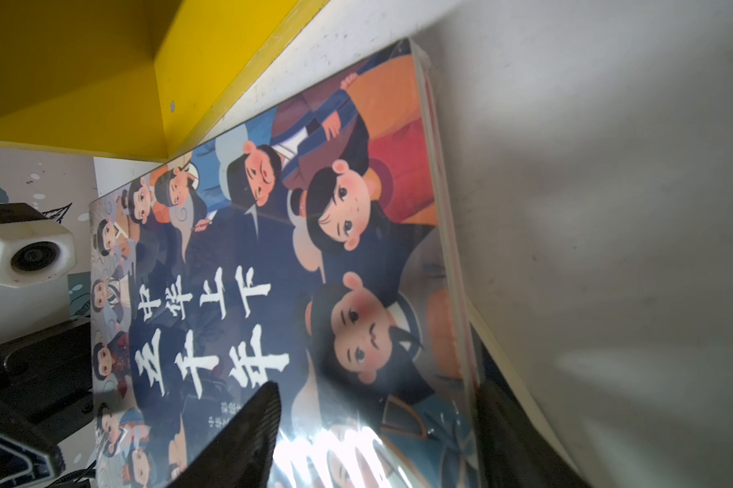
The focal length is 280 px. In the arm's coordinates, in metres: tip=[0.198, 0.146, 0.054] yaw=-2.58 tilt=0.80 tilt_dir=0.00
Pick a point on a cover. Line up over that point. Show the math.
Cover: pixel (275, 268)
Where the gripper would land: (374, 394)
Gap right in the image ≈ -0.043 m
Gap up in the image ≈ 0.037 m
Image right, in the arm's axes = (cos(yaw), sin(yaw)) = (cos(-2.58), sin(-2.58)) = (-0.846, -0.533)
Image up, in the arm's axes = (-sin(yaw), cos(yaw)) = (0.533, -0.846)
Move = gap right · image right + gap up · image up = -0.043 · (-0.846, -0.533) + 0.037 · (0.533, -0.846) = (0.056, -0.008) m
Target = tip + move = (0.198, 0.146) + (0.056, -0.008) = (0.254, 0.138) m
Length of the move = √(0.056² + (-0.008)²) = 0.057 m
Lined up before moving (within 0.02 m)? 0.057 ≥ 0.02, so no
